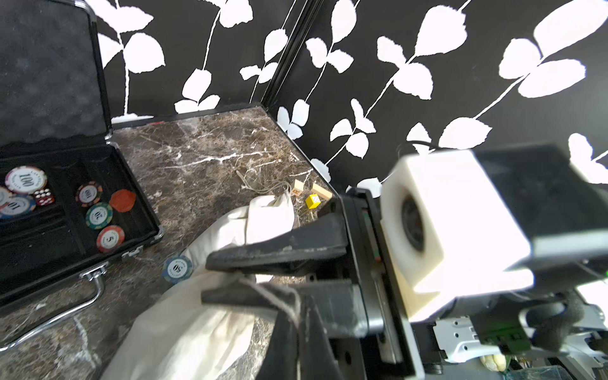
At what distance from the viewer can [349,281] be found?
0.113 metres

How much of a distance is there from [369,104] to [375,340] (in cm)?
64.0

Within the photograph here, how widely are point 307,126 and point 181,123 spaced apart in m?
0.422

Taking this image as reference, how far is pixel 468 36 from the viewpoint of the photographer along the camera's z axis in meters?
0.477

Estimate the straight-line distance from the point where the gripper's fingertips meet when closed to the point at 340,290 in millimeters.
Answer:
23

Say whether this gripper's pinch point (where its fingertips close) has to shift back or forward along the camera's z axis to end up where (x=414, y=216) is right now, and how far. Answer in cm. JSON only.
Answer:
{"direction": "back", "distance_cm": 1.8}

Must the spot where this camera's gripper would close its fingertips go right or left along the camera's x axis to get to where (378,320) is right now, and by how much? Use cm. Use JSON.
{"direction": "right", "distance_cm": 3.9}

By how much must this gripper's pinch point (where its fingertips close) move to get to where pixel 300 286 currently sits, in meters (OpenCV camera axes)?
(0.001, -0.003, 0.012)

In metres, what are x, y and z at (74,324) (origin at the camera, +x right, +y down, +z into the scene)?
(-0.301, 0.176, 0.285)

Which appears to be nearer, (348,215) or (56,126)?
(348,215)

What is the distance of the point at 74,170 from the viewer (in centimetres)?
36.9

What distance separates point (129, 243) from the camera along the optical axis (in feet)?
1.090

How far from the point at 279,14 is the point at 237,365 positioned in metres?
0.760

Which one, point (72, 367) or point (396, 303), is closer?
point (396, 303)

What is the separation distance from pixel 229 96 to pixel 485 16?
672mm

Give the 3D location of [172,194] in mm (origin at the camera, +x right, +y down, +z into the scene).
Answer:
(-265, 21, 447)

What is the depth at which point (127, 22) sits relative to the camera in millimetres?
371

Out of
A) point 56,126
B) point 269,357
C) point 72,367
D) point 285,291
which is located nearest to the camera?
point 269,357

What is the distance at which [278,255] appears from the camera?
0.381 feet

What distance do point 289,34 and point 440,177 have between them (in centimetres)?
75.3

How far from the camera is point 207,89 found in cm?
60.8

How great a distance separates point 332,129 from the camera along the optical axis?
0.748 m

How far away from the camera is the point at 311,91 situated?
745 mm

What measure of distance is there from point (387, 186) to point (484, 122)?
1.961 ft

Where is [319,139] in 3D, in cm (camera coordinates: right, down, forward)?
(7.9, -15.5, 79.1)

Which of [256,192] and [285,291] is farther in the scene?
[256,192]

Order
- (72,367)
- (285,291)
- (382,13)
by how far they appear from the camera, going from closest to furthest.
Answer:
(285,291), (72,367), (382,13)
